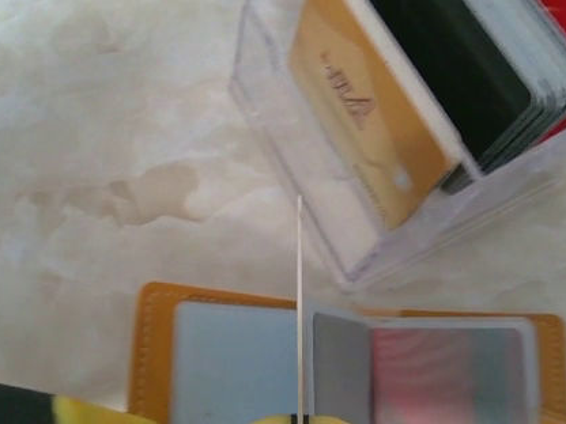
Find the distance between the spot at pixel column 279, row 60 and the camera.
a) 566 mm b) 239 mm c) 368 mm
b)
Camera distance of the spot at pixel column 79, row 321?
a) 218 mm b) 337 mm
a)
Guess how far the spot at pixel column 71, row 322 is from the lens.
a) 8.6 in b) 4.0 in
a)
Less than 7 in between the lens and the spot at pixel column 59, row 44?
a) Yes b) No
b)
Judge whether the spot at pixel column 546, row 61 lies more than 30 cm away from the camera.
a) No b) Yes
a)
